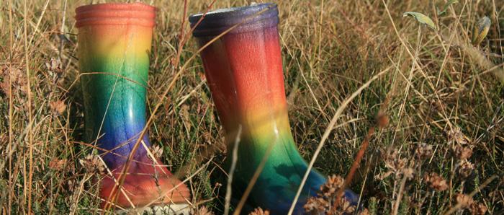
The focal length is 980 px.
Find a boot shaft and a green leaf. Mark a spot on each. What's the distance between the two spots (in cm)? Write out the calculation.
Boot shaft: pixel (245, 71), depth ≈ 112.8 cm
Green leaf: pixel (421, 19), depth ≈ 115.7 cm
Difference in the image plane ≈ 21.7 cm
Depth difference = 115.7 - 112.8 = 2.9 cm
Distance = √(difference in the image plane² + depth difference²) = √(21.7² + 2.9²) = 21.9 cm
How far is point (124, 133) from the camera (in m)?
1.209
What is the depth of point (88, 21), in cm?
118.6
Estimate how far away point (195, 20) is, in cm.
113.1
